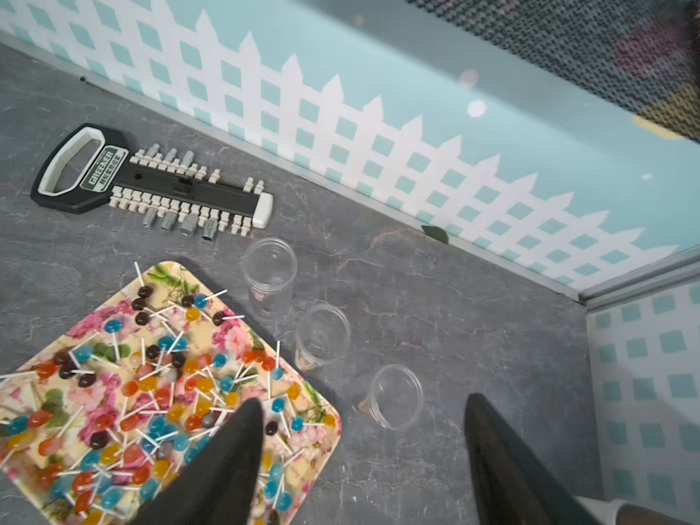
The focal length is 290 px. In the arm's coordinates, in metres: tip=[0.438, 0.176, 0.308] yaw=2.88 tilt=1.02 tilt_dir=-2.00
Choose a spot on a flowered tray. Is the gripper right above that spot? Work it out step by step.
Flowered tray: pixel (73, 405)
Going straight down, the gripper lands at: (291, 435)
Gap right in the picture ≈ -0.221 m
Gap up in the picture ≈ 0.021 m
Picture right, in the arm's axes = (cos(yaw), sin(yaw)) = (cos(2.88), sin(2.88)) = (-0.966, 0.259)
Picture up, in the arm's axes = (-sin(yaw), cos(yaw)) = (-0.259, -0.966)
Move = gap right * picture right + gap up * picture up = -0.221 * (-0.966, 0.259) + 0.021 * (-0.259, -0.966) = (0.208, -0.078) m
New position = tip + move = (0.438, 0.176) + (0.208, -0.078) = (0.646, 0.098) m
Distance to move = sqrt(0.208^2 + (-0.078)^2) = 0.222 m
Lined up (within 0.02 m)? 0.222 >= 0.02, so no
